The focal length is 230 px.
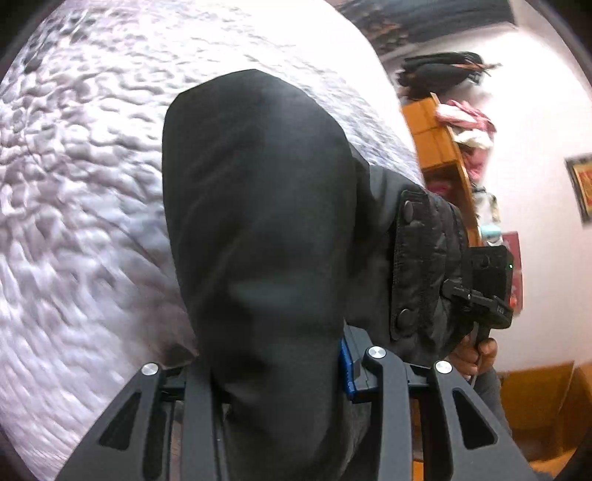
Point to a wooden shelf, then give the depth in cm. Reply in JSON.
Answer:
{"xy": [440, 148], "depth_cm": 162.1}

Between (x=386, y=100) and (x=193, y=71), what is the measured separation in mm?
695

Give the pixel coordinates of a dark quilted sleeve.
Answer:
(426, 266)

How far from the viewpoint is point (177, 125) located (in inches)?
2.94

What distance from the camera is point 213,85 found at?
0.068m

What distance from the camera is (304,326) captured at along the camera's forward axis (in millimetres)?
71

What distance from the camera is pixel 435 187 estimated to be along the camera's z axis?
182.8cm

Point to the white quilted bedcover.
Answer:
(81, 192)

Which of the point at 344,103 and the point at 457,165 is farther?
the point at 457,165

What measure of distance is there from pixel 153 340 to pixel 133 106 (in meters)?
0.161

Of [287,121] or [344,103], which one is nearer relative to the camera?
[287,121]

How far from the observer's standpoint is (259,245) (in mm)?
68

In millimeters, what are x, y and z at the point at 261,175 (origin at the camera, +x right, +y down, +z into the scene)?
(-11, -24, 69)

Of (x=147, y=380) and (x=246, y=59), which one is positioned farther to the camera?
(x=246, y=59)

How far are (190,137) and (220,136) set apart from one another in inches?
0.58

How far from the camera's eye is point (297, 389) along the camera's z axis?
0.220ft

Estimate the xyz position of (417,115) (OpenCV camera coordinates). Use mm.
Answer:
(1235, -1368, 1745)

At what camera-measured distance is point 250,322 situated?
6.7 cm

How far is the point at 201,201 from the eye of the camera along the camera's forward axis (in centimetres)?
7.3

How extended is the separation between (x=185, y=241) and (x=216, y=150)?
3.4 centimetres
